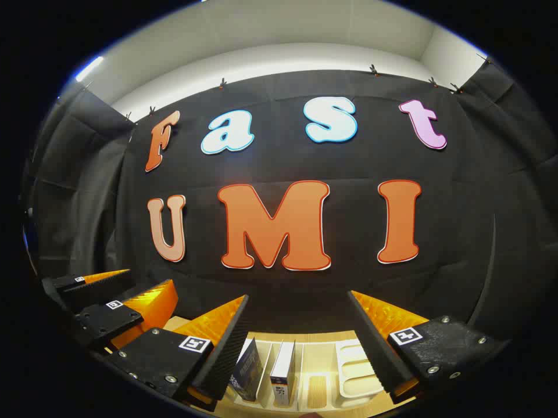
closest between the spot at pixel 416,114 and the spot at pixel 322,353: The spot at pixel 322,353
